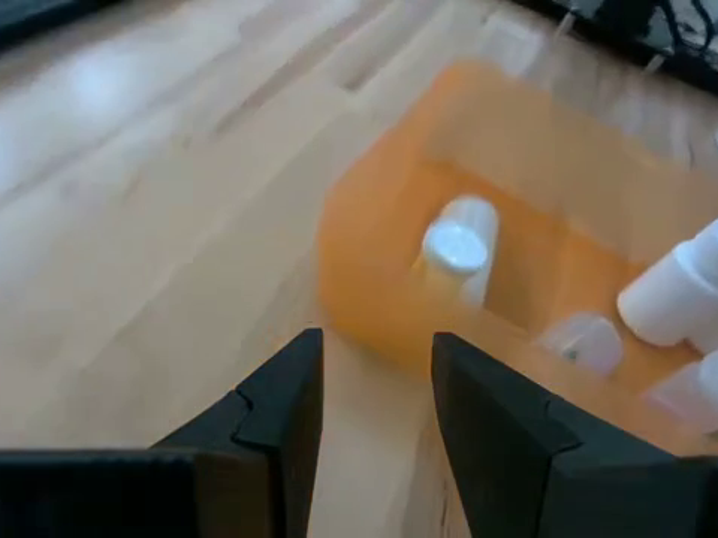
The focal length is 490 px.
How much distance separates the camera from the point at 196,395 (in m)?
0.20

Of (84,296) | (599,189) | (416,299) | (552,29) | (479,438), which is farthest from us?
(552,29)

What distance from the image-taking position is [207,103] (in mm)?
324

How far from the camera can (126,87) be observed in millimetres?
314

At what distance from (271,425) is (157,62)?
0.35 meters

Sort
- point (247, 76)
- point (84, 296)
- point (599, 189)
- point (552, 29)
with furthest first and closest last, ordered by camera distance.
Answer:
1. point (552, 29)
2. point (247, 76)
3. point (599, 189)
4. point (84, 296)

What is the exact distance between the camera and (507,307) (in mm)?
279

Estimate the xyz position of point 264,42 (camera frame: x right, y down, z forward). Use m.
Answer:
(-0.077, -0.183, 0.390)

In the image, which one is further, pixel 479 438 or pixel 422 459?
pixel 422 459

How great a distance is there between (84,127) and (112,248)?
9.5 centimetres

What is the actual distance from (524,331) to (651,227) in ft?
0.38

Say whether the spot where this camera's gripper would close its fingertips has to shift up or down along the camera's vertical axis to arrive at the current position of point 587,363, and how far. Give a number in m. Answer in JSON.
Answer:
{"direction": "down", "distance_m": 0.025}

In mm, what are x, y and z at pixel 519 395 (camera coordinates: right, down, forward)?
(25, 19, 75)

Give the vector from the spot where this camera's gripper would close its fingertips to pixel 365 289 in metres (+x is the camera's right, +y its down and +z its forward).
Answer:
(-0.003, -0.012, 0.093)

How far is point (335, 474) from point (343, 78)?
30.1 cm

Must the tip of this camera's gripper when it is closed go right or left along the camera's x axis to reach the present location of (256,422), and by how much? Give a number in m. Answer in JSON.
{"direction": "left", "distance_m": 0.020}

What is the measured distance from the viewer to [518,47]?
50.4cm

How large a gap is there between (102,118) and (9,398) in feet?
0.59

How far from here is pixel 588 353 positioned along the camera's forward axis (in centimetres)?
23.5

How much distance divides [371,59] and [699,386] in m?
0.34

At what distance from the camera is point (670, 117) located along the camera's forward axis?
0.49 m

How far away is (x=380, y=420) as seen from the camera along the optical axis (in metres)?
0.22

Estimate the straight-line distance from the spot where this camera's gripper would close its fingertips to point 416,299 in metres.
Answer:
0.08

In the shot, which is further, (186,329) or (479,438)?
(186,329)

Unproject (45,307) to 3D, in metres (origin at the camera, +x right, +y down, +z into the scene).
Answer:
(-0.142, 0.017, 0.212)

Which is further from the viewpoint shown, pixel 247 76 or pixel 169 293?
pixel 247 76

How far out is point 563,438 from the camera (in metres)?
0.06
